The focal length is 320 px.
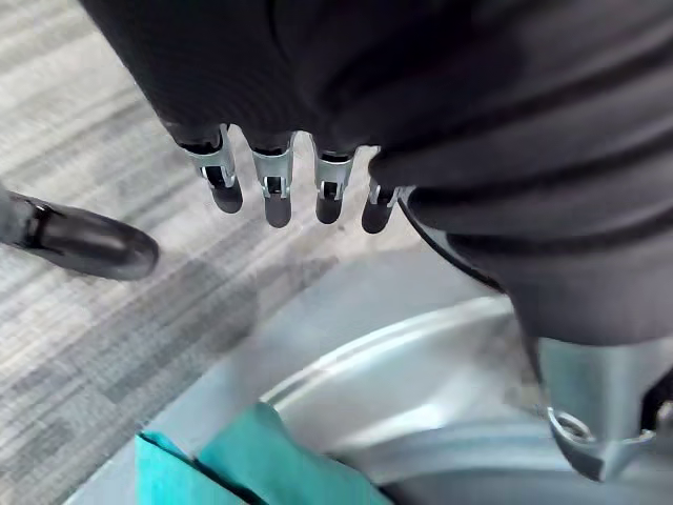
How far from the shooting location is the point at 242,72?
6.9 centimetres

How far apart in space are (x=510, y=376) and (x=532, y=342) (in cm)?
8.3

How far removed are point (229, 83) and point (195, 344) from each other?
442 millimetres

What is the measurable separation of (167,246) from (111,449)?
0.874ft

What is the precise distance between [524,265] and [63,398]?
0.524 m

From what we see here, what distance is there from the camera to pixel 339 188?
0.165 m

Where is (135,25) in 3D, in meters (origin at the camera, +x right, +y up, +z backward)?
(-0.041, 0.045, -0.061)

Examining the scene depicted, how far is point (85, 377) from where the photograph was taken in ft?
1.295

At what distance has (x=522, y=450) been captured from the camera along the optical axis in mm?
146

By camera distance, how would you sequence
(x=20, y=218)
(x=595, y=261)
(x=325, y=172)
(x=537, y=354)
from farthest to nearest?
(x=20, y=218)
(x=325, y=172)
(x=537, y=354)
(x=595, y=261)

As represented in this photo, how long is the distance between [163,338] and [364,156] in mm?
417

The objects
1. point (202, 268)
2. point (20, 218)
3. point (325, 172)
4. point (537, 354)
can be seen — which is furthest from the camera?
point (202, 268)

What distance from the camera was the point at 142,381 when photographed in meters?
0.418

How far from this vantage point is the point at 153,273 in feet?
1.398

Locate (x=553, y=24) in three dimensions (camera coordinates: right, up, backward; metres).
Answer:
(0.026, 0.030, -0.040)

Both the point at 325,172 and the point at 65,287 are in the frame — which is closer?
the point at 325,172

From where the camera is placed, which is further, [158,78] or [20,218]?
[20,218]

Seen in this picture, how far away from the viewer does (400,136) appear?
0.208 feet

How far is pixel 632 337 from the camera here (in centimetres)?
6.8

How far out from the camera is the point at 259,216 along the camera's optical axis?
0.480m

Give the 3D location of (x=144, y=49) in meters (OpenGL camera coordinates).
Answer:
(-0.042, 0.044, -0.066)

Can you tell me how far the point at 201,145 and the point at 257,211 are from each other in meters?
0.375

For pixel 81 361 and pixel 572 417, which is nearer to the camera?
pixel 572 417
